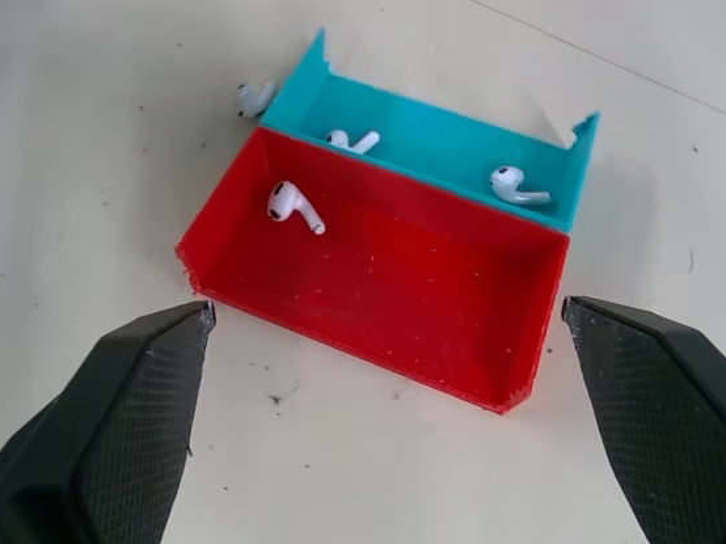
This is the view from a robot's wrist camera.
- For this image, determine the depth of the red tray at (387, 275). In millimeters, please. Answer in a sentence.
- The distance from the camera to the red tray at (387, 275) is 257 millimeters.
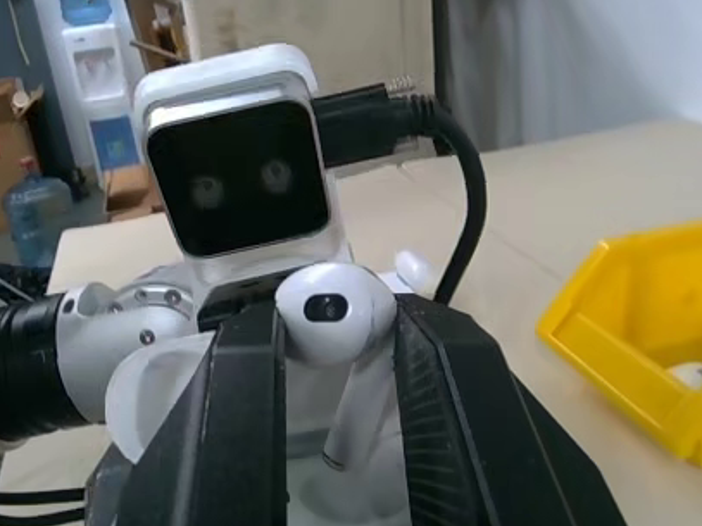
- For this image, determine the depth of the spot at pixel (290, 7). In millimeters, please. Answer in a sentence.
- The distance from the camera to the spot at pixel (290, 7) is 1022 millimeters.
